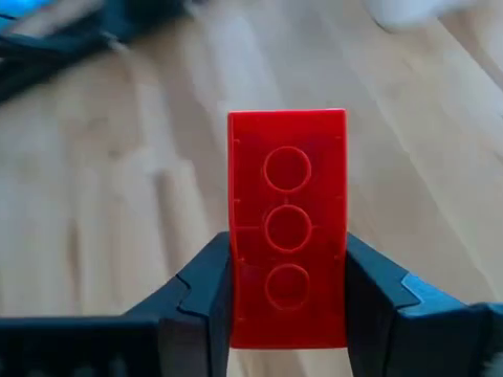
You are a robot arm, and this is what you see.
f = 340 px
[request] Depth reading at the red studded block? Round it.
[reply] 4 inches
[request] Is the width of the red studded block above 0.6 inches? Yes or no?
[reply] Yes
